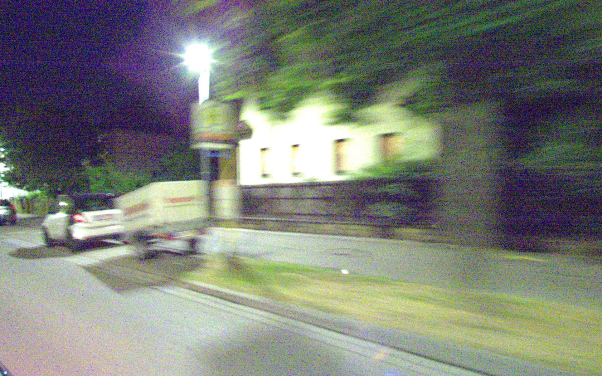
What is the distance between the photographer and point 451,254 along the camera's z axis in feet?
23.2

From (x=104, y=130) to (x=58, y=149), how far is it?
518 centimetres

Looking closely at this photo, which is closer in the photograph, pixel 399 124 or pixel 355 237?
pixel 355 237

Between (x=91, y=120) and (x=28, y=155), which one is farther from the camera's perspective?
(x=91, y=120)

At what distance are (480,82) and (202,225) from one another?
6.10 m

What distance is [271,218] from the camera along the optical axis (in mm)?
11709

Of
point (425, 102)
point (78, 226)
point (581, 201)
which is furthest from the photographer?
point (78, 226)

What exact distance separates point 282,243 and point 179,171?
13.3 metres

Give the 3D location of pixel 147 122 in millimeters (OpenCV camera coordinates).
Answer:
(-14146, -5884, 32306)

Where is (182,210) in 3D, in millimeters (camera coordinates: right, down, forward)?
(-2587, 475, 7638)

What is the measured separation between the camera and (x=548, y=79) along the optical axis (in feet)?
15.3

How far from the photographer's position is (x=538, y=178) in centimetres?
722

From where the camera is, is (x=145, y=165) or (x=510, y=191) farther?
(x=145, y=165)

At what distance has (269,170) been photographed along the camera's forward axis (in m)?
16.3

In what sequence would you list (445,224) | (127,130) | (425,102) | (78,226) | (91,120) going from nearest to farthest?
(425,102), (445,224), (78,226), (91,120), (127,130)

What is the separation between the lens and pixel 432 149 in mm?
11523

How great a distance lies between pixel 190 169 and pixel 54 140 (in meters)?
11.3

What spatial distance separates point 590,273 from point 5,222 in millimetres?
23931

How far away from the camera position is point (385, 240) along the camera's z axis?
8.93 metres

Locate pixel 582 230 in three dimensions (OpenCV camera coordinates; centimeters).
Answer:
(508, 76, 677)

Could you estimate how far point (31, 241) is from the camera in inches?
458

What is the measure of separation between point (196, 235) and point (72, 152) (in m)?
25.7

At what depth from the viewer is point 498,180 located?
7.63 m
